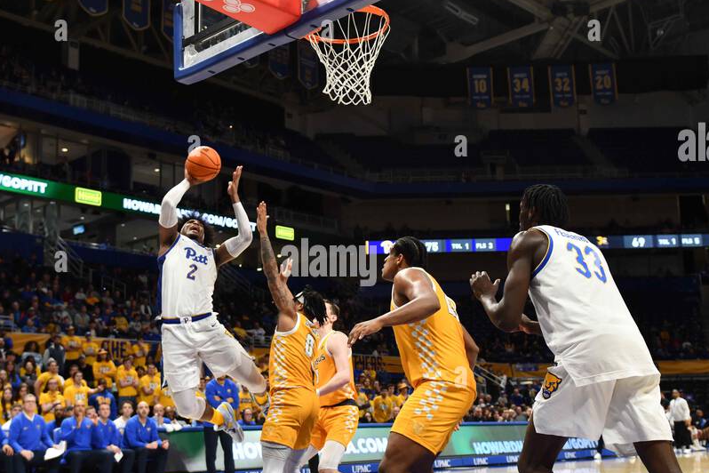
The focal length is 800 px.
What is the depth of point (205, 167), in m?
5.582
